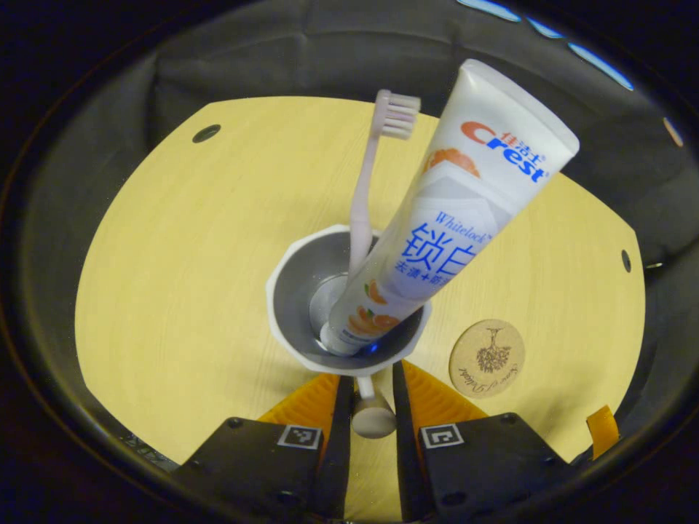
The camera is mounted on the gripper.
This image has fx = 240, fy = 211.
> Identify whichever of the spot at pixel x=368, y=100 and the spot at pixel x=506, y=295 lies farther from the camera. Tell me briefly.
That would be the spot at pixel x=368, y=100.
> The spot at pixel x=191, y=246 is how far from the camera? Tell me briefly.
Approximately 23.1 centimetres.
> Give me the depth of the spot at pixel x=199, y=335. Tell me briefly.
Around 19.2 centimetres.
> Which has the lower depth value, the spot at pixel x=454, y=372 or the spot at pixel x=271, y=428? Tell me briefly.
The spot at pixel x=271, y=428, by the look of it.
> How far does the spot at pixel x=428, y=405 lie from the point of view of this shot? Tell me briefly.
The camera is 8.5 centimetres from the spot at pixel x=428, y=405.
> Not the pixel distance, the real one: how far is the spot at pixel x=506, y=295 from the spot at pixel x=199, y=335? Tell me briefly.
The distance is about 33.8 centimetres.
